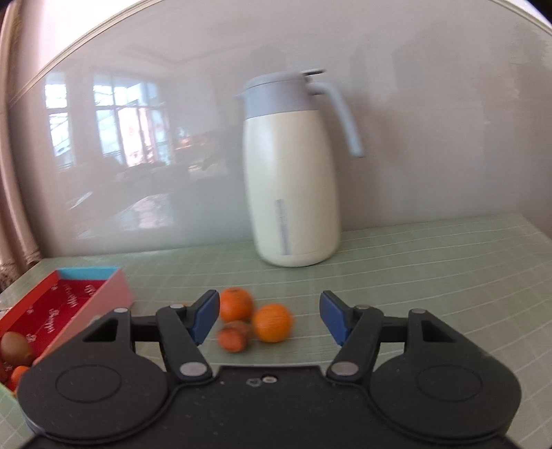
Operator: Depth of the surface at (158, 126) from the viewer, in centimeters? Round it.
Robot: Depth: 44cm.
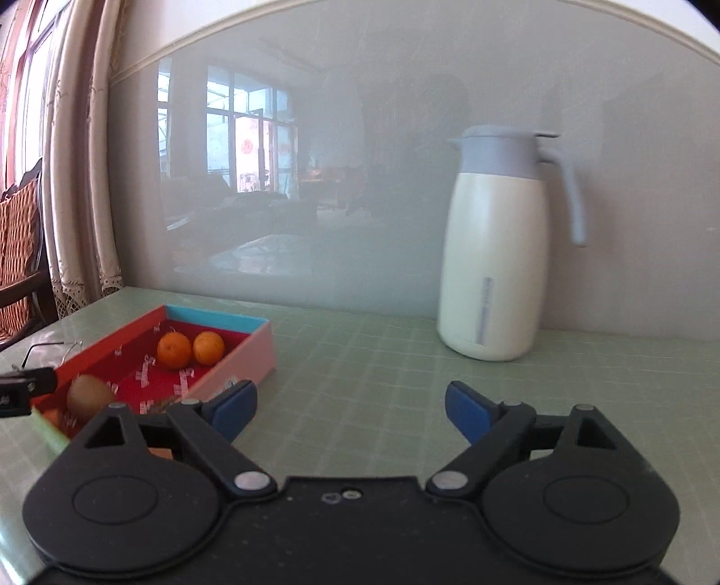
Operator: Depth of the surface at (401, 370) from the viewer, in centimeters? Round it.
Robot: Depth: 37cm.
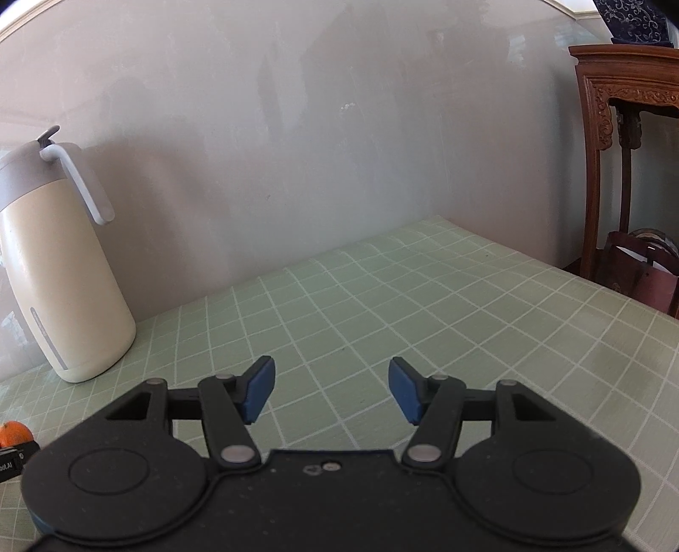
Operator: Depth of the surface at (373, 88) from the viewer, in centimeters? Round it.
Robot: Depth: 40cm.
